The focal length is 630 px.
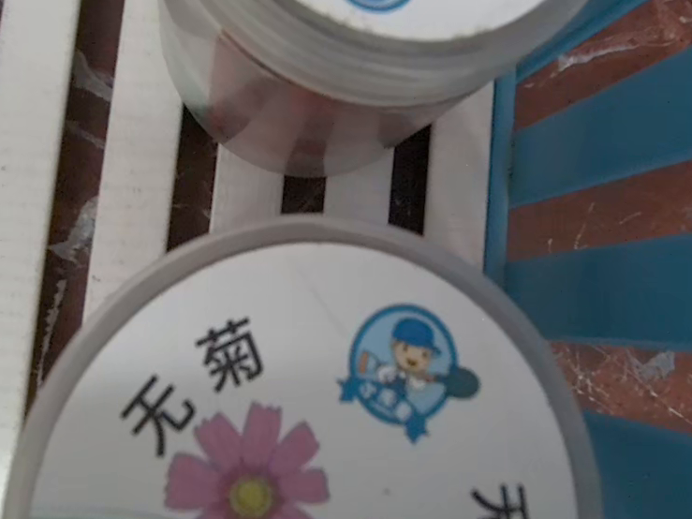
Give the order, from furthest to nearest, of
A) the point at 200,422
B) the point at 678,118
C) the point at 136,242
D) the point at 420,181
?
the point at 420,181 → the point at 136,242 → the point at 678,118 → the point at 200,422

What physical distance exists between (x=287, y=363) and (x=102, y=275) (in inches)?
3.77

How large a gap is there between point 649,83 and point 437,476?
0.097m

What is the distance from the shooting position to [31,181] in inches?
6.34

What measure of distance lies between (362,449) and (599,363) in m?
0.159

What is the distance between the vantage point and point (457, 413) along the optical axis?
9.2 centimetres

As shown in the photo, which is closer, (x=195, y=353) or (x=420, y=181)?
(x=195, y=353)

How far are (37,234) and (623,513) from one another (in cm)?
15.1

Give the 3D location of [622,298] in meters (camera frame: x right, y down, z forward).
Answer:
(0.060, 0.008, 0.143)

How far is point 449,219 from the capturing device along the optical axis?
0.192m

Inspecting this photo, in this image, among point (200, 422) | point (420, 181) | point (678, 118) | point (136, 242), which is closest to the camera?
point (200, 422)

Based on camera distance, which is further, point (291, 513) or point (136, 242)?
point (136, 242)

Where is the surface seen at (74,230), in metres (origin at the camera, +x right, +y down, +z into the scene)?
(-0.078, -0.008, 0.176)

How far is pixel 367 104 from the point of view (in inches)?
4.39

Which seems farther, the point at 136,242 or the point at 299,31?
the point at 136,242

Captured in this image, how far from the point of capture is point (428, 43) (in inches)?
3.90

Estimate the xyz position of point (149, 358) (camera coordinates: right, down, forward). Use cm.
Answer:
(-2.7, 1.2, 8.5)

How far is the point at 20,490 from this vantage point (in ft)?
0.262

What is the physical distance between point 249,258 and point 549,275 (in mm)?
107

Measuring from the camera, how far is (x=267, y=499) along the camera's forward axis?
85 mm

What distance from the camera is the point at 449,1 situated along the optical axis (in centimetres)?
10.0

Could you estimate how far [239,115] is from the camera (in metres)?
0.142

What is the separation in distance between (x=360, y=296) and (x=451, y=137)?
0.370ft
